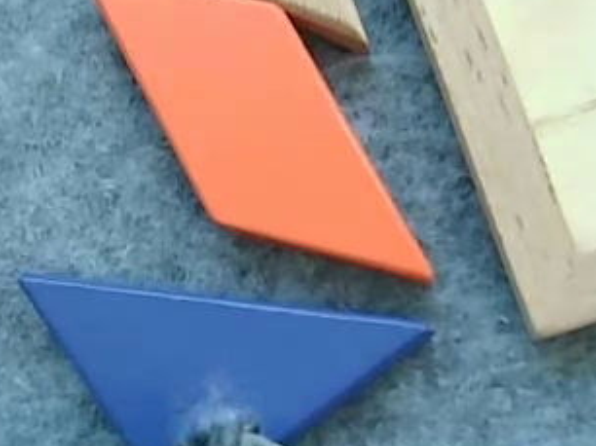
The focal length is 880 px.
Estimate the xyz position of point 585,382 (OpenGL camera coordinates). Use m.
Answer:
(0.043, -0.024, -0.131)

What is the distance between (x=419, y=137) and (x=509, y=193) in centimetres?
1.9

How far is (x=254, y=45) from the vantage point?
140 mm

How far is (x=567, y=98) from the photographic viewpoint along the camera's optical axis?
13.6 centimetres

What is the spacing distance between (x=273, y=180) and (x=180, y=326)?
26 mm

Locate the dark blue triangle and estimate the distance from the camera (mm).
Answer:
(228, 361), 131 mm

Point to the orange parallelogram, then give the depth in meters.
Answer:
[258,125], 0.137 meters

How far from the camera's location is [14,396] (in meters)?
0.145

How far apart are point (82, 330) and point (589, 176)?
0.260 ft

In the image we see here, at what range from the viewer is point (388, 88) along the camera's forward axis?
0.145m

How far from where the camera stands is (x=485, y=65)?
13.4cm

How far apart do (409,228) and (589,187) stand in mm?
27

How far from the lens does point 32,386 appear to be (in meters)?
0.145

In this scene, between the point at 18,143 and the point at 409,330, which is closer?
the point at 409,330

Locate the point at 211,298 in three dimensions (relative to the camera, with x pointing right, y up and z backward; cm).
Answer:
(-1.3, -1.2, -13.3)

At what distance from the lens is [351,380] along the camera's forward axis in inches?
5.04

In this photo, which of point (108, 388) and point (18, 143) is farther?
point (18, 143)

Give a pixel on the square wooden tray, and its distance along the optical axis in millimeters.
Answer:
(485, 104), 133 millimeters

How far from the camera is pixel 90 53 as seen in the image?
15.4cm
